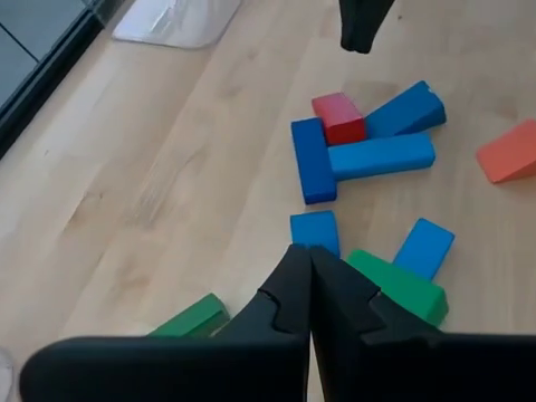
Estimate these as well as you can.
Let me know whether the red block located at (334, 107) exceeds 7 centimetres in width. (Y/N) N.
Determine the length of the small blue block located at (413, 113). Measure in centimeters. About 5.4 centimetres.
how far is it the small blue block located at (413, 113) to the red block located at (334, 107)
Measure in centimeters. 6.1 centimetres
